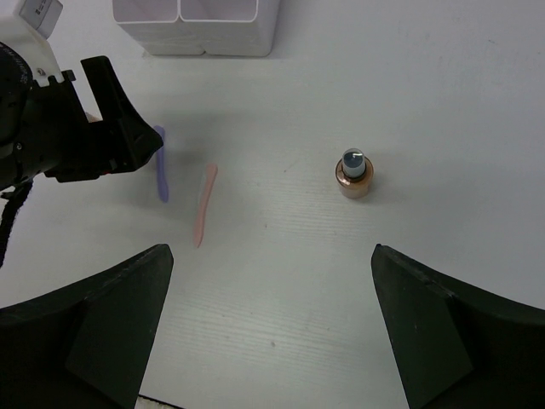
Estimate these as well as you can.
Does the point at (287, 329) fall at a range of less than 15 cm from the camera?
No.
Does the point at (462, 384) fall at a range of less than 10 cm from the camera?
Yes.
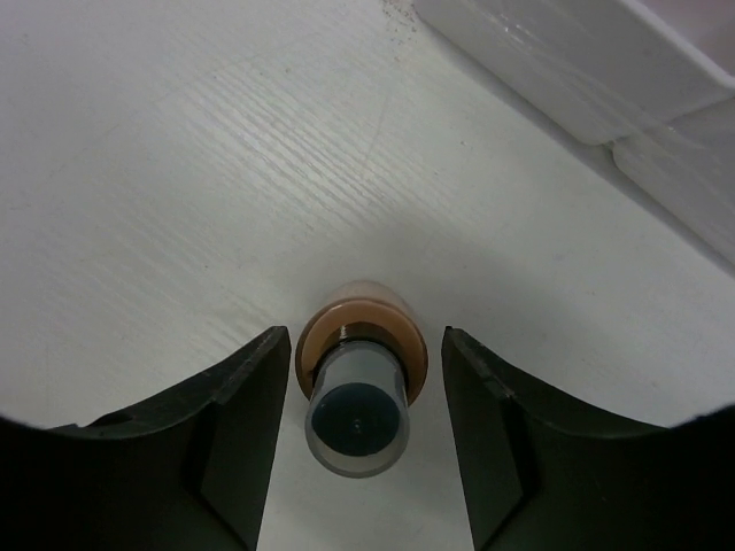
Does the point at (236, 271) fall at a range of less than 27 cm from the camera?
Yes.
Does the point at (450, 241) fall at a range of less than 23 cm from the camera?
Yes.
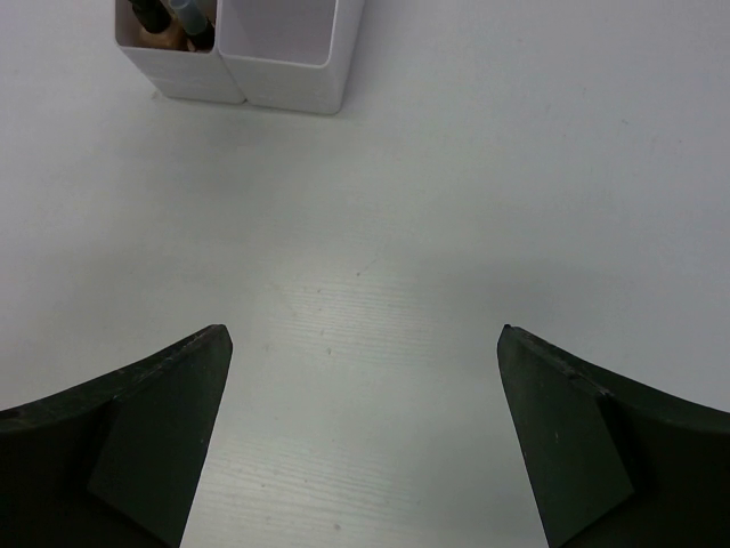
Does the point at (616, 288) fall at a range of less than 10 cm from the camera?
No.
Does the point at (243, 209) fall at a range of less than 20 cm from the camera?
No.
